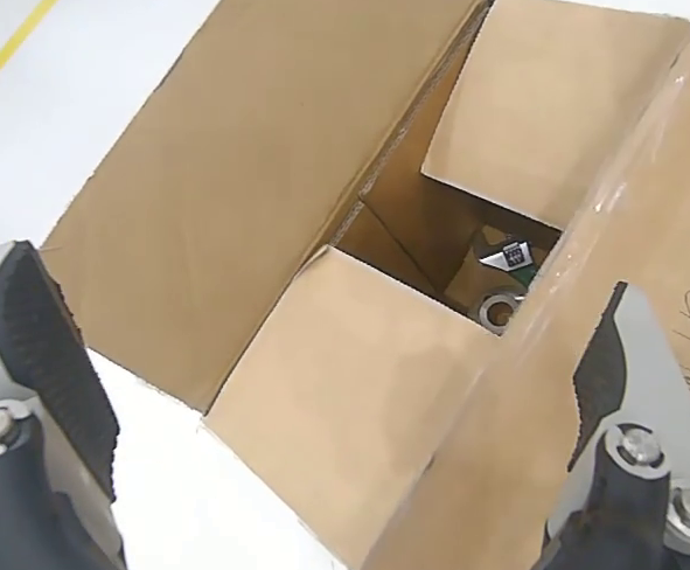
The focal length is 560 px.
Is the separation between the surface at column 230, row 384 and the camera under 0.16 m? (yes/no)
no
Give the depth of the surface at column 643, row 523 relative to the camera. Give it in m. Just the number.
0.076
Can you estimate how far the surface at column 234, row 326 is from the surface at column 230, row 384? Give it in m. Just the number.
0.032
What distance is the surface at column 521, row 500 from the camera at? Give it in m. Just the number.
0.175
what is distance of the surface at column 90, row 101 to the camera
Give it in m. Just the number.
1.694
